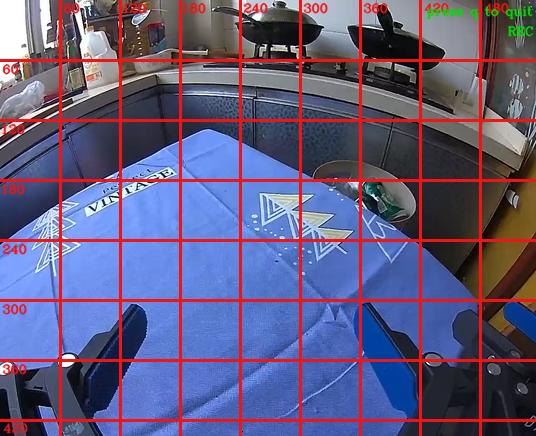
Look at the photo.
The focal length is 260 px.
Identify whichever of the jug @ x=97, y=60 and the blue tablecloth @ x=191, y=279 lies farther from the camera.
The jug is the more distant one.
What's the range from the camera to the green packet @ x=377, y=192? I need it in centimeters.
46 cm from the camera.
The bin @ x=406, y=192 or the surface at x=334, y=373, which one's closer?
The surface at x=334, y=373, by the look of it.
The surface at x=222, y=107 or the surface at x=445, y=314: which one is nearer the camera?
That's the surface at x=445, y=314.
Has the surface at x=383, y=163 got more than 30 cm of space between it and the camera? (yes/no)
yes
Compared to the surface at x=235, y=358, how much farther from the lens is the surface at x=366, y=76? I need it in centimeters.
By about 42 cm.
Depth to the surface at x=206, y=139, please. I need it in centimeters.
The depth is 51 cm.
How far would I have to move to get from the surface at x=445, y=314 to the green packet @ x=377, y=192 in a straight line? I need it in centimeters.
About 28 cm apart.
